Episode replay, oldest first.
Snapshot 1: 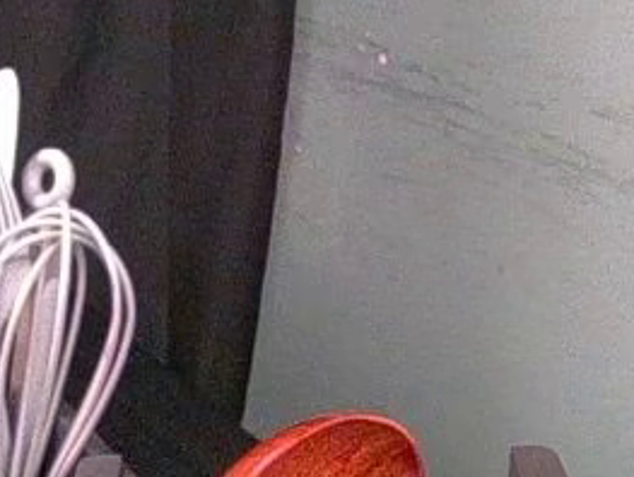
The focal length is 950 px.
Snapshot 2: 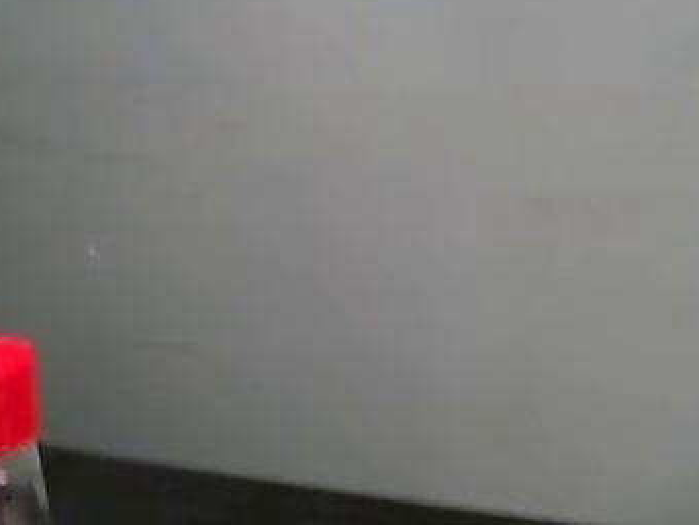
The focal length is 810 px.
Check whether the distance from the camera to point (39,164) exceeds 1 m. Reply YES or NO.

NO

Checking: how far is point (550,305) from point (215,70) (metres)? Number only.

0.383

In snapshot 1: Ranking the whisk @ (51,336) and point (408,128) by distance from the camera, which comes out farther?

point (408,128)

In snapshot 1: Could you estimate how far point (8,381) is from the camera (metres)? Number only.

0.278

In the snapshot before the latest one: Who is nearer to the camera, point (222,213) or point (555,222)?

point (555,222)

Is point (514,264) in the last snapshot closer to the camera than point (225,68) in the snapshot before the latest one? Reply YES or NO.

YES

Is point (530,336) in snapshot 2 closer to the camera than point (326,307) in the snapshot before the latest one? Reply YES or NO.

YES

